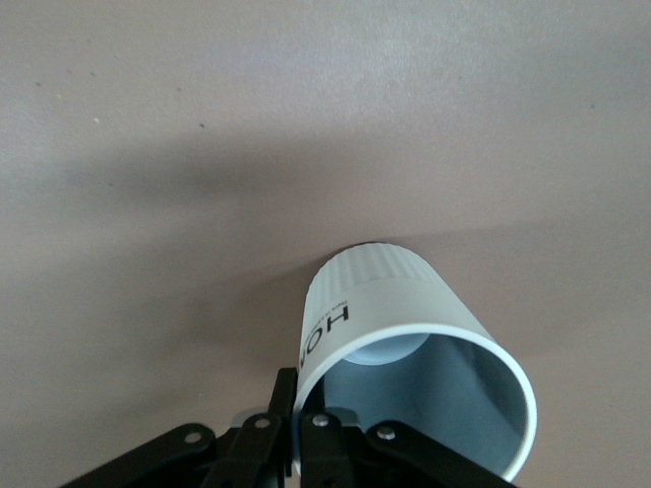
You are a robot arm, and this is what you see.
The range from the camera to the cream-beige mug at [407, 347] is 221 mm.
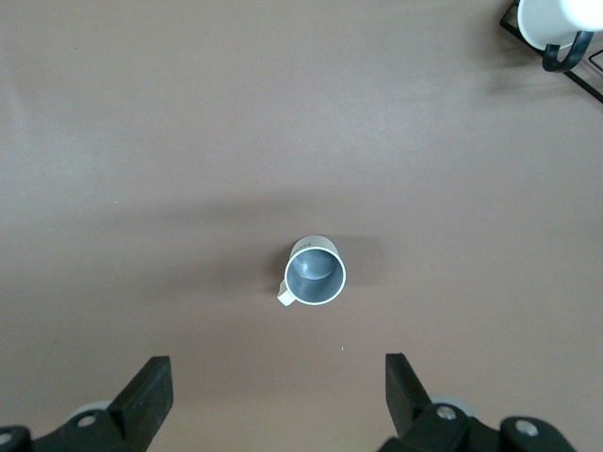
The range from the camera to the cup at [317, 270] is 587 mm.
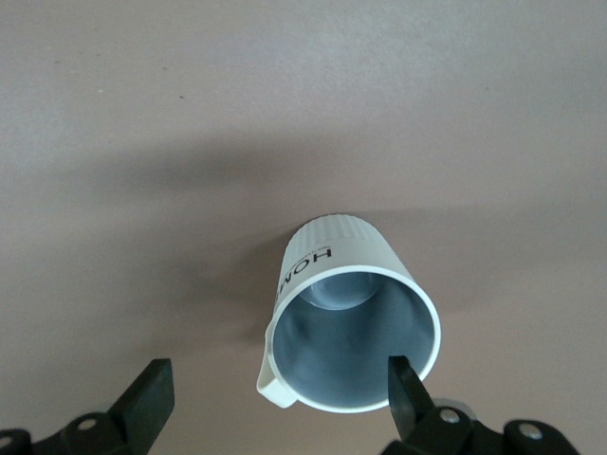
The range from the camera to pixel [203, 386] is 301 mm.
